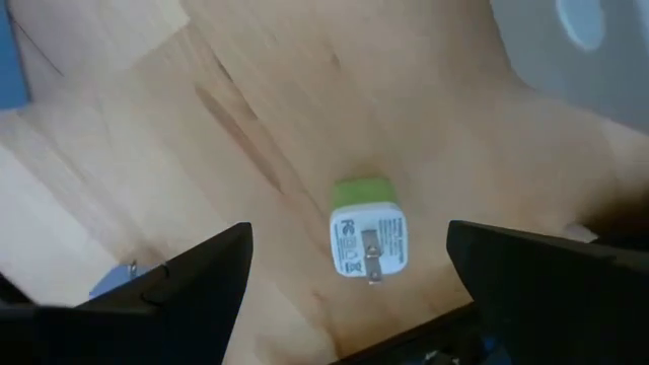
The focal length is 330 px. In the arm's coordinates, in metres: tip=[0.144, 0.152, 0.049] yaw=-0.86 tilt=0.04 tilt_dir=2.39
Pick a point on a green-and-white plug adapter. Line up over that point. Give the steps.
Green-and-white plug adapter: pixel (368, 228)
Where the gripper would land: (351, 194)
Gap right in the image ≈ 0.006 m
Gap up in the image ≈ -0.011 m
Image right, in the arm's axes = (cos(yaw), sin(yaw)) = (cos(-0.86), sin(-0.86)) = (0.652, -0.758)
Image up, in the arm's axes = (-sin(yaw), cos(yaw)) = (0.758, 0.652)
Move = gap right × image right + gap up × image up = 0.006 × (0.652, -0.758) + (-0.011) × (0.758, 0.652) = (-0.004, -0.012) m
Target = tip + move = (0.144, 0.152) + (-0.004, -0.012) = (0.140, 0.140) m
Length of the move = √((-0.004)² + (-0.012)²) = 0.013 m
Lined up before the move (within 0.02 m)? 0.013 < 0.02, so yes
